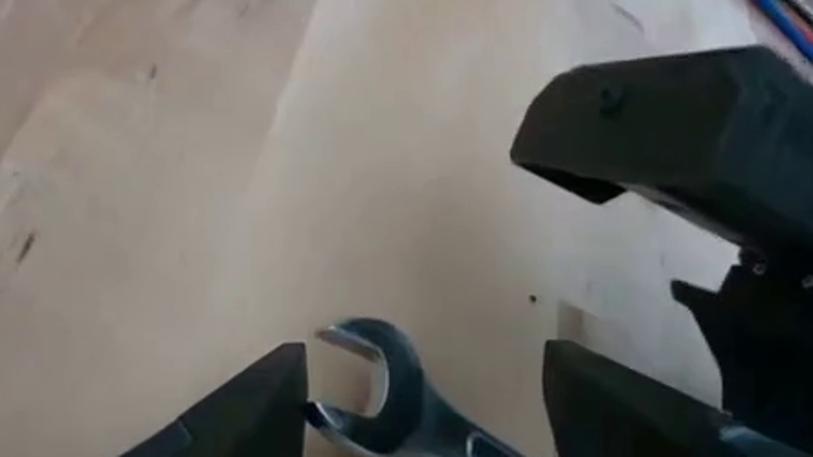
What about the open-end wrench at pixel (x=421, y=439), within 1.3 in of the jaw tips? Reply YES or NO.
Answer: YES
